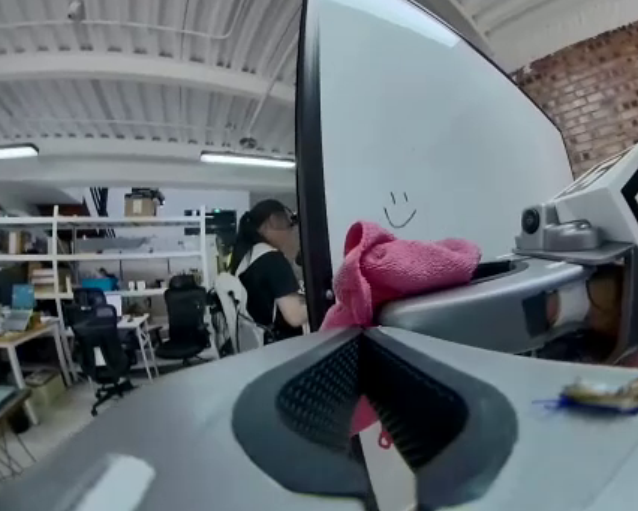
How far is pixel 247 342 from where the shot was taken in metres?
0.890

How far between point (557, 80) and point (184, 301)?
3.797 meters

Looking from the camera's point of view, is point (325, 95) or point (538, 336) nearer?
point (538, 336)

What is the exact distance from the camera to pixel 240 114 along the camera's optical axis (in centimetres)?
222.3

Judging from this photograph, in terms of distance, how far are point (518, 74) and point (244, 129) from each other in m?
2.823

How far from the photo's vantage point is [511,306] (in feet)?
0.249

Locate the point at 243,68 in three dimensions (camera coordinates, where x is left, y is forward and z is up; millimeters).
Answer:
(732, 1551, 1490)

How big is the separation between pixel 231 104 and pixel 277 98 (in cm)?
57.9

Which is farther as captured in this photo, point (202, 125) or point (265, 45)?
point (202, 125)

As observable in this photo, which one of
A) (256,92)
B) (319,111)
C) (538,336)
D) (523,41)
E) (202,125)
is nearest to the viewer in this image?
(538,336)

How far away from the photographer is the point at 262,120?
7.811 feet

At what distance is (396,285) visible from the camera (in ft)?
0.329

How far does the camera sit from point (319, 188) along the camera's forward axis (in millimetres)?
172

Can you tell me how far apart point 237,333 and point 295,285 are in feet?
0.946

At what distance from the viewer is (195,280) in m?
2.689

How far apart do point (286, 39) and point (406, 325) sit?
199.1 centimetres

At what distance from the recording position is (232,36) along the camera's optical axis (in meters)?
1.210

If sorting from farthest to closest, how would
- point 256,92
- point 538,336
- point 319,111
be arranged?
point 256,92, point 319,111, point 538,336

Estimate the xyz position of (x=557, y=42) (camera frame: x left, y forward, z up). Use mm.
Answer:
(-1423, 507, 1346)

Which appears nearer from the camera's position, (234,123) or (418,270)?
(418,270)

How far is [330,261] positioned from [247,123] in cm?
282.2

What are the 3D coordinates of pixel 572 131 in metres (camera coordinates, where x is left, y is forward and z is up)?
(-1.434, 0.649, 0.693)

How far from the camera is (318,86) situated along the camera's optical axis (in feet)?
0.565
